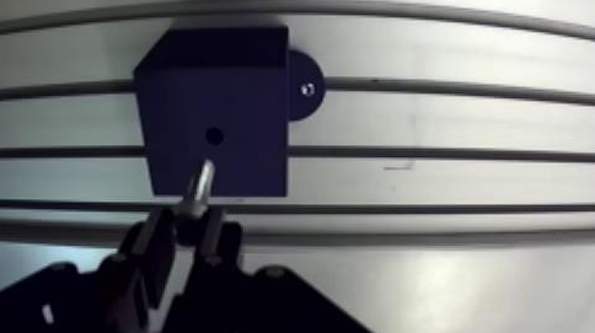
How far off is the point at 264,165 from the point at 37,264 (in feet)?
0.85

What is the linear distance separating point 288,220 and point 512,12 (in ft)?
0.72

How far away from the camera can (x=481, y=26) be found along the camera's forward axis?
0.895 ft

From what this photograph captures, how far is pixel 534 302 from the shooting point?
0.40 m

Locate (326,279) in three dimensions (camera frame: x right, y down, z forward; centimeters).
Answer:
(2.4, 9.3, 38.0)

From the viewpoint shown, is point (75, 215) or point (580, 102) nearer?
point (580, 102)

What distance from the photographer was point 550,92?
301 mm

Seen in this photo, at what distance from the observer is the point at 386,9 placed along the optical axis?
27.3 centimetres

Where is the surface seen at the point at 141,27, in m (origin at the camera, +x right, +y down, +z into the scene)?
(-0.095, -0.086, 0.270)

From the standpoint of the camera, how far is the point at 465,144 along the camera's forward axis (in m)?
0.32

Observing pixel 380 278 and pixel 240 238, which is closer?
pixel 240 238

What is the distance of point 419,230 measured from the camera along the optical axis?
0.36 metres

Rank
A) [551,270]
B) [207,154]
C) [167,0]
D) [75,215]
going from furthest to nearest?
[551,270], [75,215], [167,0], [207,154]

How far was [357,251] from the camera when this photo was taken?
363mm

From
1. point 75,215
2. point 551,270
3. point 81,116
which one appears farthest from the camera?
point 551,270

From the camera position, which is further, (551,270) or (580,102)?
(551,270)

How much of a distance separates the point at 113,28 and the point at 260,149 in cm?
12.6

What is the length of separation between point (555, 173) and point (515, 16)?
0.13m

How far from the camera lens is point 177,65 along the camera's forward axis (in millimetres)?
220

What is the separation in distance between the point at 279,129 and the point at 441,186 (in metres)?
0.16

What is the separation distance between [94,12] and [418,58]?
0.682 ft

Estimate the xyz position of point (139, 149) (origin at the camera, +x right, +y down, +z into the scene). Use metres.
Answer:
(-0.112, -0.013, 0.323)

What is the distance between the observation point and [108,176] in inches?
12.97
